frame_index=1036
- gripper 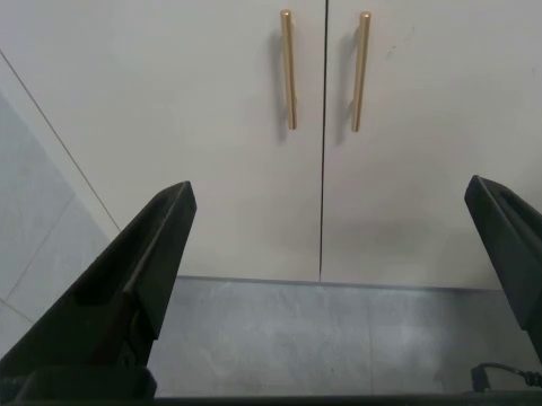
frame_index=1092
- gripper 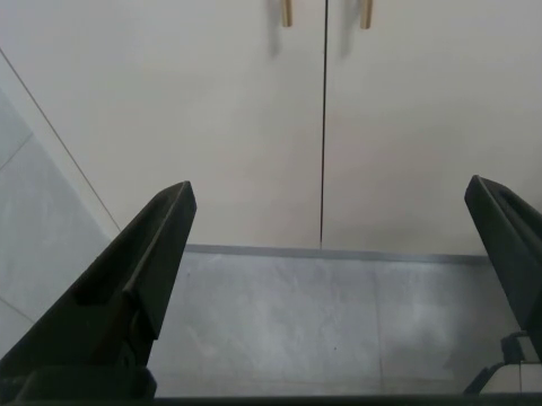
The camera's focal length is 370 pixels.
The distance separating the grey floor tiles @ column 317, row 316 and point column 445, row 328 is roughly 24.7 centimeters.
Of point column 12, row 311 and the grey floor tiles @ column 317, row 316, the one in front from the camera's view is point column 12, row 311.
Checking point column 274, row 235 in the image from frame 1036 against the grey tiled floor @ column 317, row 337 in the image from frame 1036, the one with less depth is point column 274, row 235 in the image from frame 1036.
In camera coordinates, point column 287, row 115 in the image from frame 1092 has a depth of 48.0 centimeters.
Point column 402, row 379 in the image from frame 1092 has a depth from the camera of 62.8 centimeters.
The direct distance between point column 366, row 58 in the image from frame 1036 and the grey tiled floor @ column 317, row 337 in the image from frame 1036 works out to 64.0 centimeters.
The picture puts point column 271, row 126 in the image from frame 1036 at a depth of 49.1 centimeters.
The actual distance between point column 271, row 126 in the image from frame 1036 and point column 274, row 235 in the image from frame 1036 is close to 24.8 centimeters.
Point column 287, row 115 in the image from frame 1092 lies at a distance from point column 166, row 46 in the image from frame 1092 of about 16.1 centimeters.
